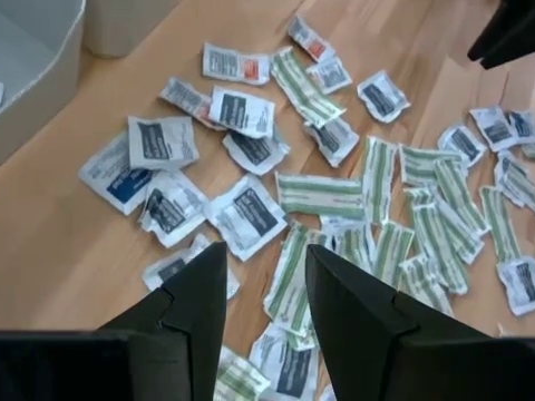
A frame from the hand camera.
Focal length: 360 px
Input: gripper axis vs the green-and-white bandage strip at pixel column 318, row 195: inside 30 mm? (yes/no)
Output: No
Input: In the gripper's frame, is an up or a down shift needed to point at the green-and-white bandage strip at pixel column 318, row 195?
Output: Down
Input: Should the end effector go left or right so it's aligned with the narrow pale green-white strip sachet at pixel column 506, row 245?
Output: Right
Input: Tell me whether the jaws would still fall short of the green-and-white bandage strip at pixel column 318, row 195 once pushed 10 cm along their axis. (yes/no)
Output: Yes
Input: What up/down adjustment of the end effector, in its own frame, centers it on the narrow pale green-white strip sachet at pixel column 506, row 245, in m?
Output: Down by 0.111 m
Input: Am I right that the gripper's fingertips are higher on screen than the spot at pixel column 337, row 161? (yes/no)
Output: No
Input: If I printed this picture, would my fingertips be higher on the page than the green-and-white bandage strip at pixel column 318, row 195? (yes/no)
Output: No
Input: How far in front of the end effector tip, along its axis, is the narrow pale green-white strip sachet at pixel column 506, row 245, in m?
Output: 0.237 m
